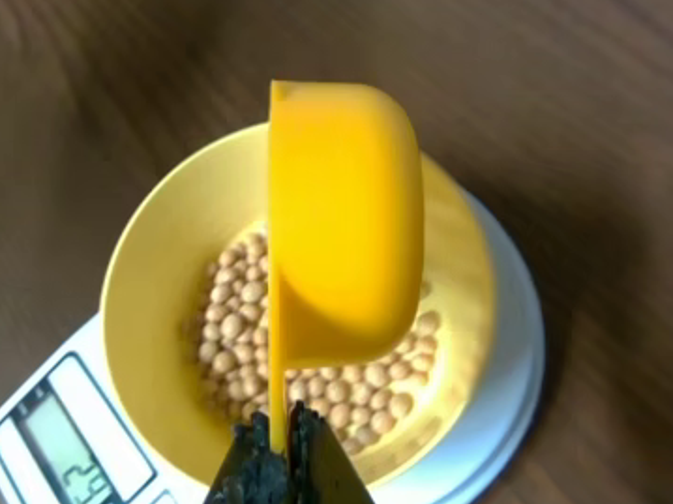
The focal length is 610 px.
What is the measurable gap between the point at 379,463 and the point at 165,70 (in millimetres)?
253

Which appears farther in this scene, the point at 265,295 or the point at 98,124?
the point at 98,124

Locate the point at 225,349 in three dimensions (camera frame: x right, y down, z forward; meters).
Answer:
(-0.039, 0.034, 0.210)

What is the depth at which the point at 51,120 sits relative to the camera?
0.333 meters

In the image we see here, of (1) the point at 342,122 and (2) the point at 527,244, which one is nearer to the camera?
(1) the point at 342,122

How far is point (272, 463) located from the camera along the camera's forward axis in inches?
3.01

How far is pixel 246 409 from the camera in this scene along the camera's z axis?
20.1 cm

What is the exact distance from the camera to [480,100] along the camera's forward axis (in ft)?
0.968

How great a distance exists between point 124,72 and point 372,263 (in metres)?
0.285

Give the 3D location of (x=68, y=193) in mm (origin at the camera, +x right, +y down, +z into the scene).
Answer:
(-143, -31, 311)

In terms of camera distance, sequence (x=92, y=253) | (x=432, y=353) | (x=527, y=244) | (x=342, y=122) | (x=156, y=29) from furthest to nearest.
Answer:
(x=156, y=29) → (x=92, y=253) → (x=527, y=244) → (x=432, y=353) → (x=342, y=122)

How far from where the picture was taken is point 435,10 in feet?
1.050

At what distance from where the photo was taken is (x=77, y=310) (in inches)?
11.15

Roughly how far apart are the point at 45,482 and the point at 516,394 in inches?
7.33

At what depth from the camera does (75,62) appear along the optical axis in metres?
0.347

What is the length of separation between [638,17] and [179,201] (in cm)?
23.4

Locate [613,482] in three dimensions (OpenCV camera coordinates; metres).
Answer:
(0.097, 0.082, 0.226)

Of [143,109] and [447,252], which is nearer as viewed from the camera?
[447,252]

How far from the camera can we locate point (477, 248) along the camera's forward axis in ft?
0.573

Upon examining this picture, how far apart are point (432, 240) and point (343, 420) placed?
0.064m

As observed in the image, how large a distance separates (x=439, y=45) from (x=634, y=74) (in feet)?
0.289

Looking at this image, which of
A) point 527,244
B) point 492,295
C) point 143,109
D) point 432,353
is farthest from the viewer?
point 143,109

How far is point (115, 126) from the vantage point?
0.324 meters
